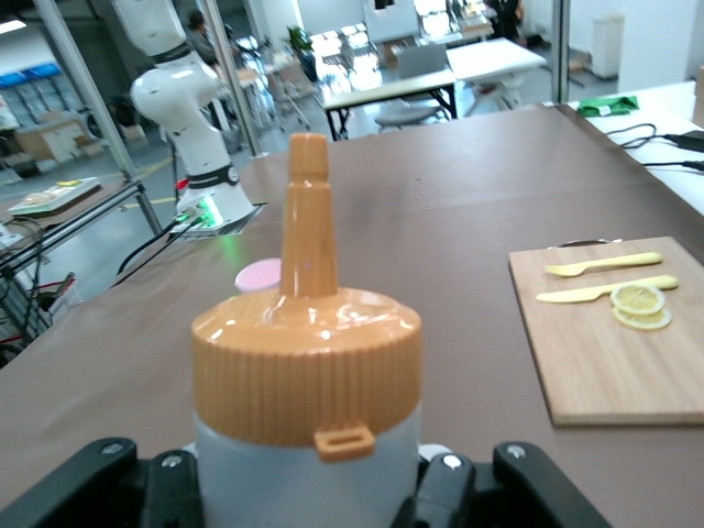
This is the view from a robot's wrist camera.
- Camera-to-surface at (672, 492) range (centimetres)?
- Around 35.8 centimetres
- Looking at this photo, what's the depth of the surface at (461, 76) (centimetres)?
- Around 254.4 centimetres
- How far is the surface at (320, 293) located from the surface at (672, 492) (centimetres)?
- Around 41.9 centimetres
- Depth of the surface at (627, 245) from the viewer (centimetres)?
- Around 64.4 centimetres
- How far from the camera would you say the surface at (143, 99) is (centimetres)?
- Around 90.1 centimetres
